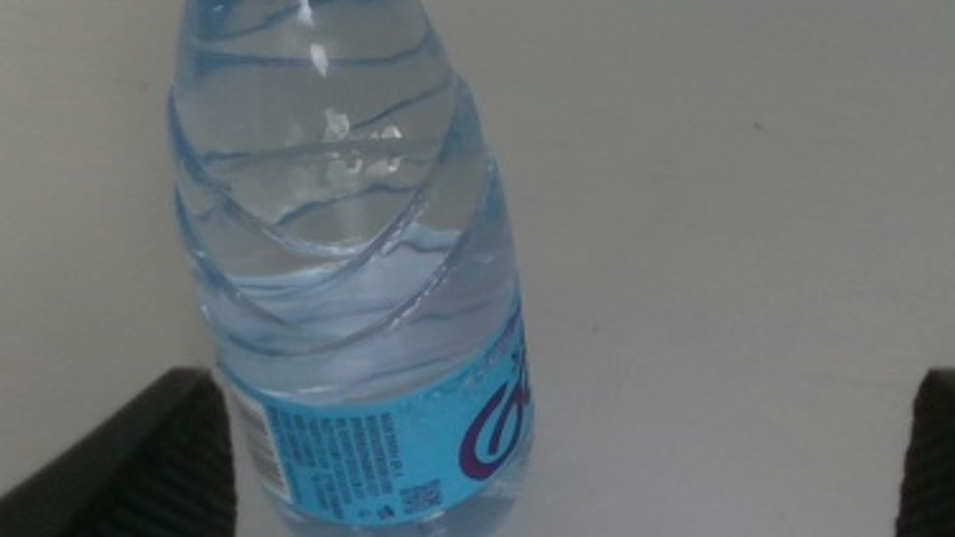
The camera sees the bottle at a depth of 20.0 centimeters.
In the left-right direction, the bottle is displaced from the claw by 3.6 centimeters to the left.
